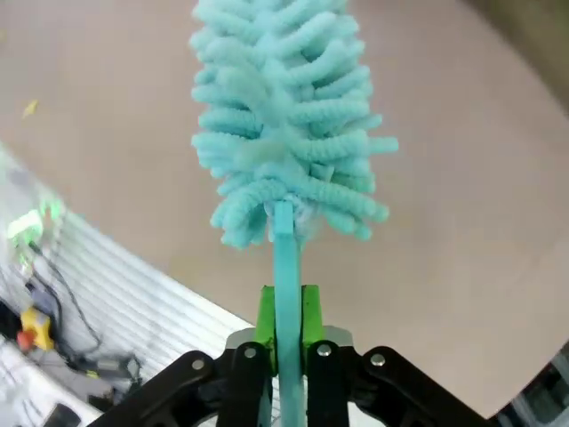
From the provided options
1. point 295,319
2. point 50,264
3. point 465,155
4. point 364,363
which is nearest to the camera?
point 364,363

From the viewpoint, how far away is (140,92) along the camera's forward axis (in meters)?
0.298

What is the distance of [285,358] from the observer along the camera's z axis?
0.361 feet

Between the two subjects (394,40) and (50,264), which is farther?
(50,264)

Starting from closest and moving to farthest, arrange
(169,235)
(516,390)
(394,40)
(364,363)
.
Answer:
1. (364,363)
2. (394,40)
3. (169,235)
4. (516,390)

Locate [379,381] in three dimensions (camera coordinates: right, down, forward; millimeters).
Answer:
(27, 46, 82)

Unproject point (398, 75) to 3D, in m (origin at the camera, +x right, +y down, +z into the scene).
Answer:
(0.111, -0.141, 0.277)

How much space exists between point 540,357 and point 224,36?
23.70 inches

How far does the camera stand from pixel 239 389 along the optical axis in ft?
0.281

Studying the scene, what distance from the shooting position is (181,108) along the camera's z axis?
302mm

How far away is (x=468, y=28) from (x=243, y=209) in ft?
1.042

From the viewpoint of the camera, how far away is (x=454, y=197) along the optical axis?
12.21 inches

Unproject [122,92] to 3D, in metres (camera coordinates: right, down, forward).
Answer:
(-0.176, -0.139, 0.299)

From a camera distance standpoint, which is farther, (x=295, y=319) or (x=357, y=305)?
(x=357, y=305)

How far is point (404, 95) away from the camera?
283 millimetres

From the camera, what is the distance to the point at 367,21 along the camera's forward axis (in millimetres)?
262

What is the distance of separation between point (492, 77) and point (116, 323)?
0.741m

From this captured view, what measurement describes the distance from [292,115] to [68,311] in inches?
28.26

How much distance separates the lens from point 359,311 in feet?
1.185

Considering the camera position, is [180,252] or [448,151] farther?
[180,252]

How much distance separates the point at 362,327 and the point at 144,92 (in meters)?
0.365

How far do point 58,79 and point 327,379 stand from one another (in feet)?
1.369

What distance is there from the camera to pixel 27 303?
0.585 m
